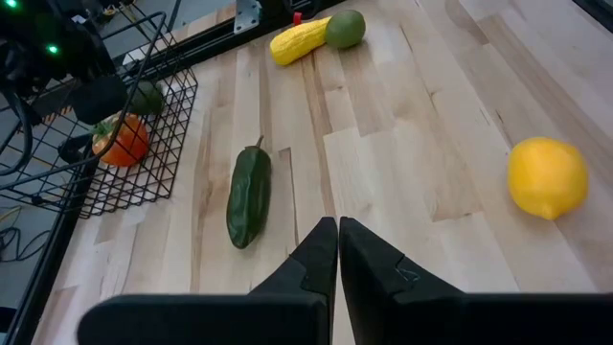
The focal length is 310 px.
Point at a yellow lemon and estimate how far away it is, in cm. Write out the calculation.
Location: (548, 171)
Endpoints: (547, 138), (547, 218)
Size in the image = 218 - 138 = 80 px
True size ≈ 6.2 cm
Distance = focal length × true size / size in the image = 310 × 6.2 / 80 = 24.0 cm
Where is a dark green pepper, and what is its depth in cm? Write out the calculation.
Location: (250, 190)
Endpoints: (231, 189), (269, 195)
Size in the image = √((269 - 231)² + (195 - 189)²) = 38 px
True size ≈ 4.4 cm
Distance = focal length × true size / size in the image = 310 × 4.4 / 38 = 35.9 cm
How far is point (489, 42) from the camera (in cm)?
36.8
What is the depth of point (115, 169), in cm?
50.7
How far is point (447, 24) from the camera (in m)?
0.41
